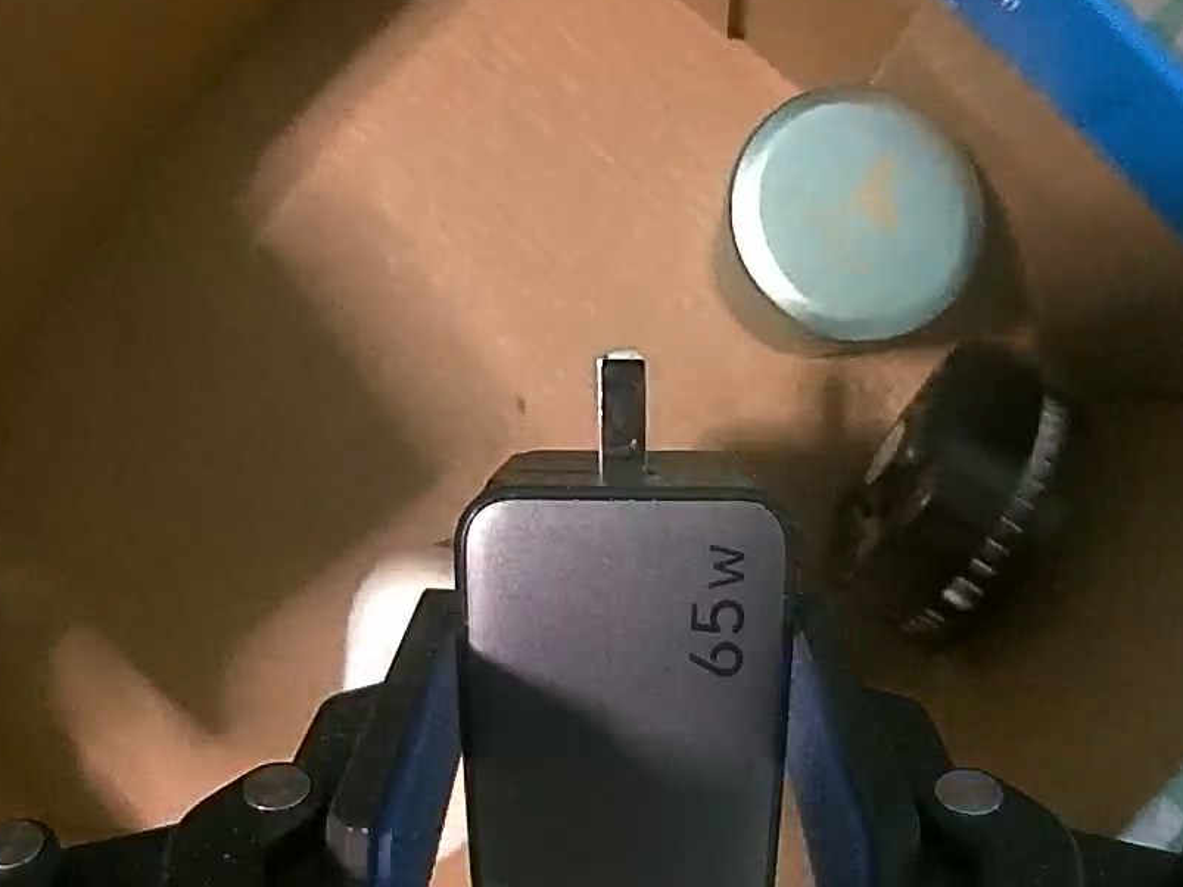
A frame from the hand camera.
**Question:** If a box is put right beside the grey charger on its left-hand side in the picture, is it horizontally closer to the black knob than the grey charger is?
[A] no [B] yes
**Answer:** [A] no

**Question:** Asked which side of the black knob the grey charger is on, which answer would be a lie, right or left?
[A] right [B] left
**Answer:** [A] right

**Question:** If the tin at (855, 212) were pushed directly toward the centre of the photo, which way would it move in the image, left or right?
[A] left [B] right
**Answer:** [A] left

